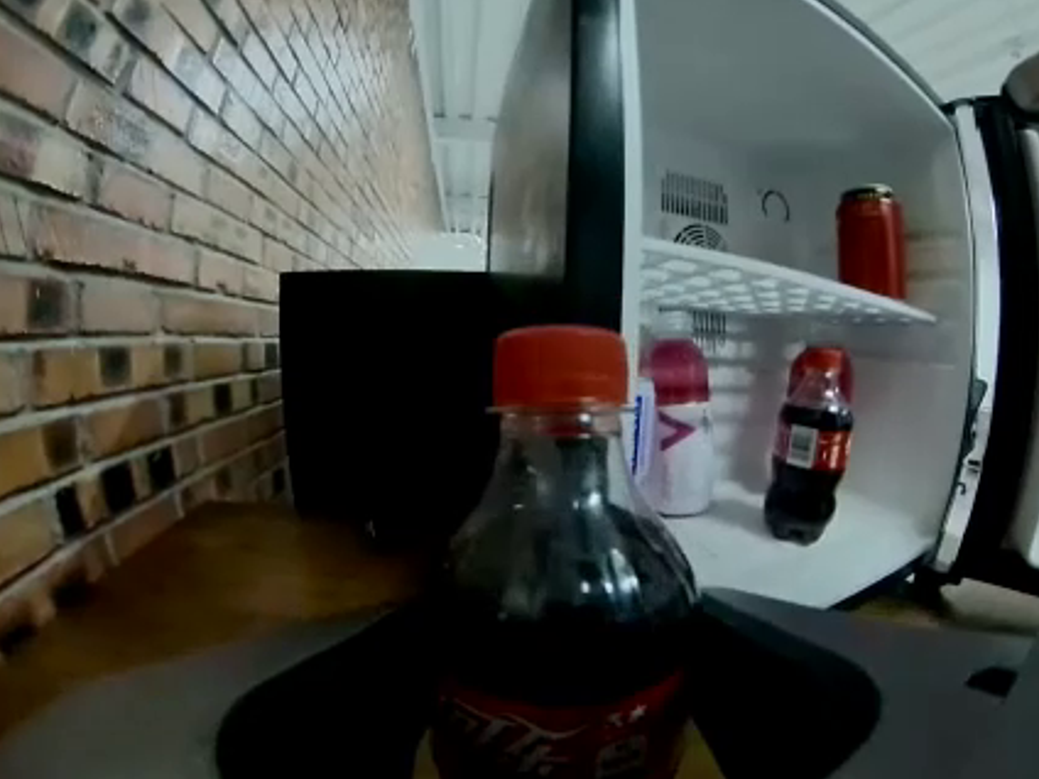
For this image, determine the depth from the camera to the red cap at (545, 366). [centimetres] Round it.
9cm.
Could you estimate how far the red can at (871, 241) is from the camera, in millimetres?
247mm.
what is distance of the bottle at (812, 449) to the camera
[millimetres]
244mm.
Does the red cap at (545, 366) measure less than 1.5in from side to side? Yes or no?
Yes.
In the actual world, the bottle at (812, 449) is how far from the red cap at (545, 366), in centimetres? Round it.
26cm.
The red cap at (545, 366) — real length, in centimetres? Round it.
3cm.
